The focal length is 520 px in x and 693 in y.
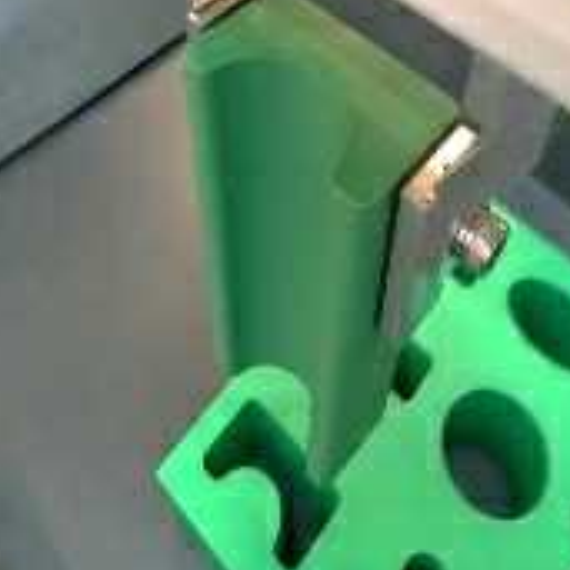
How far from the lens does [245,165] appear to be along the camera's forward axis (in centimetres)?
14.3

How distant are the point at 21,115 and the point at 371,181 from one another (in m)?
0.401

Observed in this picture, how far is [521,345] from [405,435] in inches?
3.10

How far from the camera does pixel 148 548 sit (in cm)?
28.0

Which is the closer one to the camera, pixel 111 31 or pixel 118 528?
pixel 118 528

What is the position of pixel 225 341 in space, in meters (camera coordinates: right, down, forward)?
(-0.021, 0.015, 0.180)

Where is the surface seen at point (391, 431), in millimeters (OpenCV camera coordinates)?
(54, 56, 258)

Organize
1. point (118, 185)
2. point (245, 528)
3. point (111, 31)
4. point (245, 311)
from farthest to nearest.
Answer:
point (111, 31), point (118, 185), point (245, 528), point (245, 311)

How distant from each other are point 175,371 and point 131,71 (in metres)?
0.235

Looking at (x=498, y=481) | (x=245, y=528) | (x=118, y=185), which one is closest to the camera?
(x=245, y=528)

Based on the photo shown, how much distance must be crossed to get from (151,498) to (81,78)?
0.931ft

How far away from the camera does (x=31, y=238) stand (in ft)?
1.261

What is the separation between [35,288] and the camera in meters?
0.363

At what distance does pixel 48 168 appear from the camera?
41.6 centimetres

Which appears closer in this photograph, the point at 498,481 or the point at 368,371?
the point at 368,371

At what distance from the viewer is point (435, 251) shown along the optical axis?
0.108m

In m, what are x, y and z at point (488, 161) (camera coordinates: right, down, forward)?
(0.038, -0.017, 0.098)

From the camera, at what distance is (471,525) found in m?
0.236

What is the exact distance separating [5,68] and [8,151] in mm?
49

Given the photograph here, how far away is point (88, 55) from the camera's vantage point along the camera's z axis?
1.465ft

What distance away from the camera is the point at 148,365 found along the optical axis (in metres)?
0.334

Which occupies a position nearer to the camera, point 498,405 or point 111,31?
point 498,405

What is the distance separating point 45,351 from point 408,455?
0.778ft
